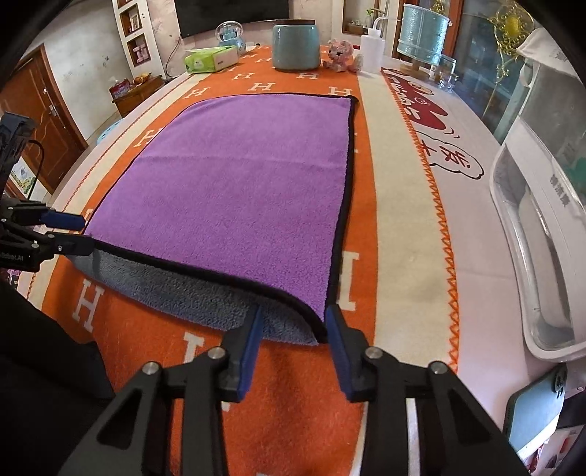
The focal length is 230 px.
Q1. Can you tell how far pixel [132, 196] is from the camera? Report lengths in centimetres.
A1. about 20.3 centimetres

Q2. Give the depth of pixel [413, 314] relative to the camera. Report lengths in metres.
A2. about 0.143 metres

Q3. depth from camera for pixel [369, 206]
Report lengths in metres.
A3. about 0.190 metres

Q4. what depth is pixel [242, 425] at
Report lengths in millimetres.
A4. about 110 millimetres

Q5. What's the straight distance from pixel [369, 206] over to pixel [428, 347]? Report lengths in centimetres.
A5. about 12.8 centimetres

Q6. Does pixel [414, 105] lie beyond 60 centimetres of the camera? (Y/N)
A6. N

